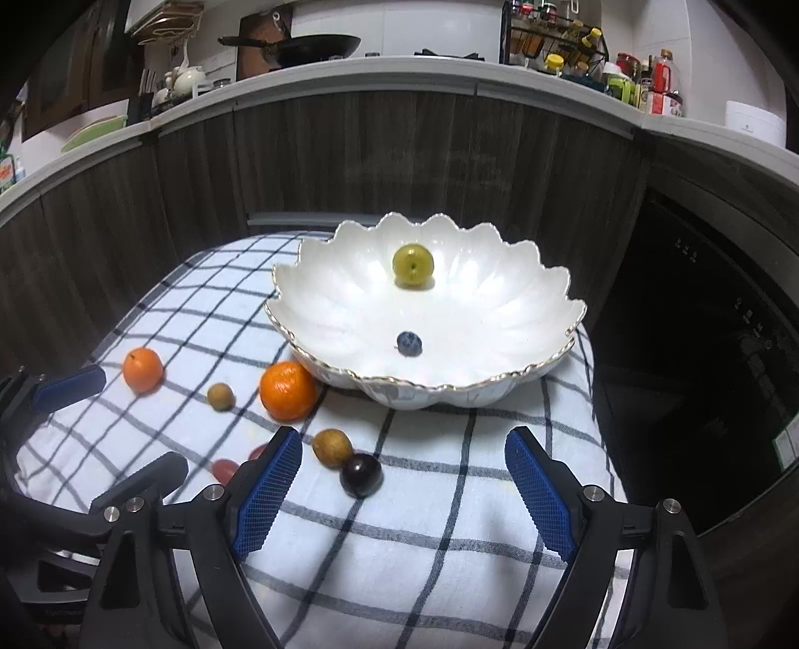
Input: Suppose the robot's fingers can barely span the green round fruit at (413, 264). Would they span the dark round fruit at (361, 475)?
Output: Yes.
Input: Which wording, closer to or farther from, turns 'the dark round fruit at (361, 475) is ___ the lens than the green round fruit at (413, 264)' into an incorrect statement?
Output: Farther from.
